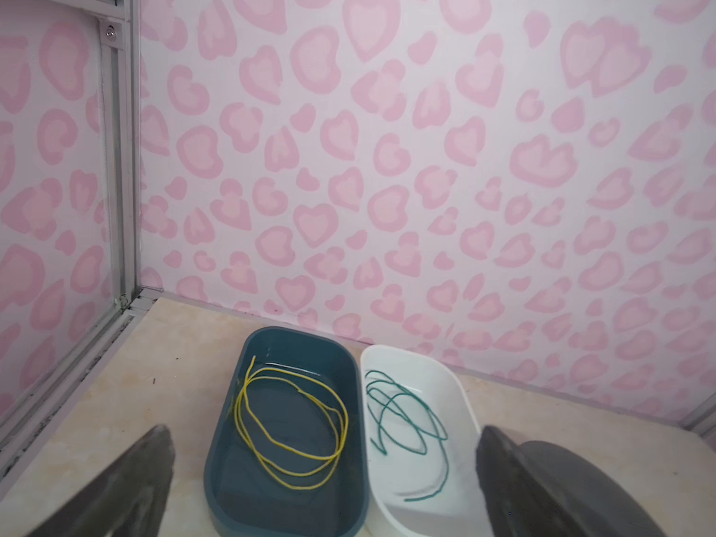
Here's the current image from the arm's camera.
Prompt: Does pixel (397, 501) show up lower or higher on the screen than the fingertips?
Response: lower

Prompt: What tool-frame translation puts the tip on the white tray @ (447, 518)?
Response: 0.153 m to the right, 0.334 m down, 0.145 m forward

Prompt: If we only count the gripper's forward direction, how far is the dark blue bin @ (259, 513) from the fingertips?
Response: about 0.125 m

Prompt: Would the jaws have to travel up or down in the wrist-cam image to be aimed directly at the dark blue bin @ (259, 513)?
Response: down

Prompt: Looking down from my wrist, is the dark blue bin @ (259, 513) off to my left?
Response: yes

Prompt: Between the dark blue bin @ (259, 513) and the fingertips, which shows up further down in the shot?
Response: the dark blue bin @ (259, 513)

